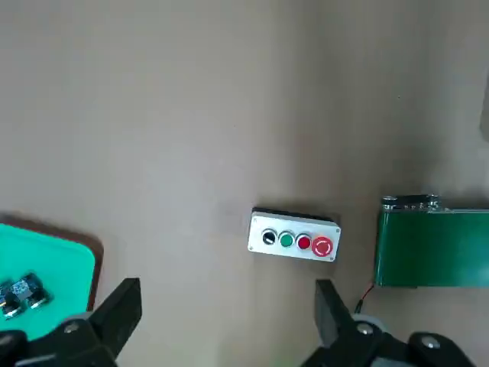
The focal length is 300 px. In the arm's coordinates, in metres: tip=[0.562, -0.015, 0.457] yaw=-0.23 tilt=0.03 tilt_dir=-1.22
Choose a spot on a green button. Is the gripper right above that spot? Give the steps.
Green button: at (286, 238)
Where the gripper would land: (241, 177)
Gap right in the image ≈ 0.083 m
Gap up in the image ≈ -0.106 m
Image right, in the arm's axes = (cos(yaw), sin(yaw)) = (cos(-0.23), sin(-0.23)) = (0.974, -0.228)
Image up, in the arm's axes = (-sin(yaw), cos(yaw)) = (0.228, 0.974)
Move = gap right × image right + gap up × image up = 0.083 × (0.974, -0.228) + (-0.106) × (0.228, 0.974) = (0.057, -0.122) m
New position = tip + move = (0.562, -0.015) + (0.057, -0.122) = (0.619, -0.137) m
Length of the move = √(0.057² + (-0.122)²) = 0.135 m
Lined up (within 0.02 m)? 0.135 ≥ 0.02, so no
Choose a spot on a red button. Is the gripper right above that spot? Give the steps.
Red button: at (322, 244)
Where the gripper would land: (241, 177)
Gap right in the image ≈ 0.149 m
Gap up in the image ≈ -0.115 m
Image right, in the arm's axes = (cos(yaw), sin(yaw)) = (cos(-0.23), sin(-0.23)) = (0.974, -0.228)
Image up, in the arm's axes = (-sin(yaw), cos(yaw)) = (0.228, 0.974)
Move = gap right × image right + gap up × image up = 0.149 × (0.974, -0.228) + (-0.115) × (0.228, 0.974) = (0.119, -0.146) m
New position = tip + move = (0.562, -0.015) + (0.119, -0.146) = (0.681, -0.161) m
Length of the move = √(0.119² + (-0.146)²) = 0.188 m
Lined up (within 0.02 m)? 0.188 ≥ 0.02, so no
